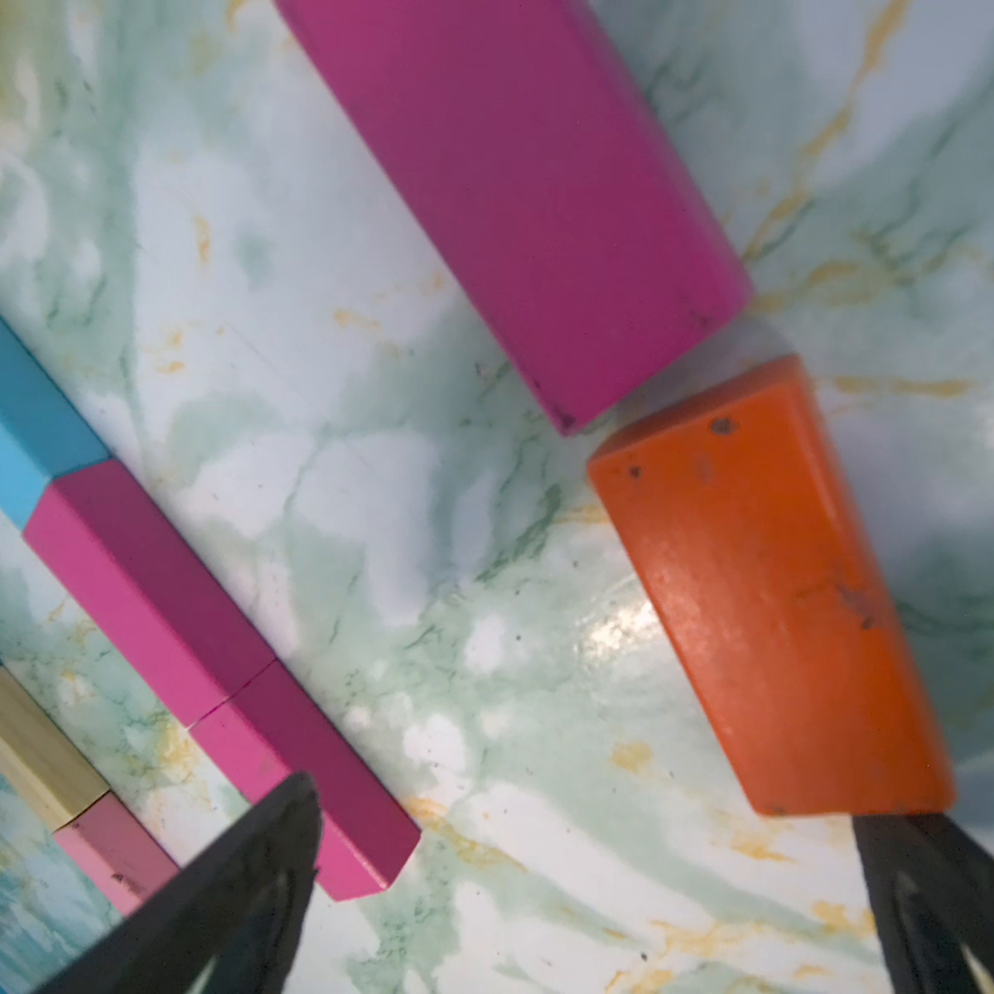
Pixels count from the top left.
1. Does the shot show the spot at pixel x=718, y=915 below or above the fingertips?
The spot at pixel x=718, y=915 appears below the fingertips in the shot.
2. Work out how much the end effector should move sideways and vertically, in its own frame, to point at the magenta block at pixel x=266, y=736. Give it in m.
It's 0.075 metres to the left and 0.021 metres down in the gripper's frame.
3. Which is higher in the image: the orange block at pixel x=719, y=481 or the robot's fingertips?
The orange block at pixel x=719, y=481 is higher in the image.
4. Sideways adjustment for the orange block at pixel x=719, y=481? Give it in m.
About 0.017 metres to the right.
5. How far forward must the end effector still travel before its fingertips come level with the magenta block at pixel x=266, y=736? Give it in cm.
Still 3.0 centimetres.
